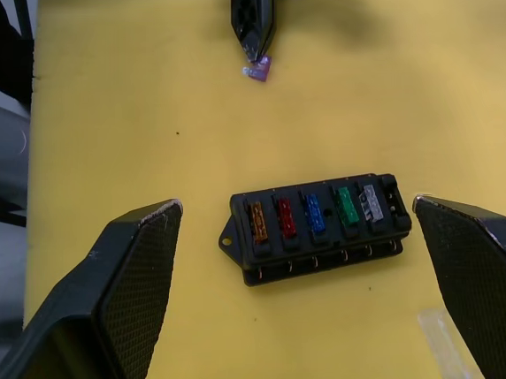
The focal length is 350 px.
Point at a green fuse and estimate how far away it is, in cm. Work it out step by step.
Location: (349, 216)
Opposite edges: (340, 188), (352, 224)
Span in the image = sqrt((352 - 340)^2 + (224 - 188)^2) = 38 px
Actual span ≈ 1.9 cm
Depth = focal length * actual span / span in the image = 350 * 1.9 / 38 = 17.5 cm
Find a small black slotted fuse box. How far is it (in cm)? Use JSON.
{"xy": [288, 231], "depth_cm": 16.5}
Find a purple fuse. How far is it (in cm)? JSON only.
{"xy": [259, 71], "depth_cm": 23.8}
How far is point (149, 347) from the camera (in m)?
0.077
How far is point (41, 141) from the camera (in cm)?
20.0
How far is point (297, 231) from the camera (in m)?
0.172
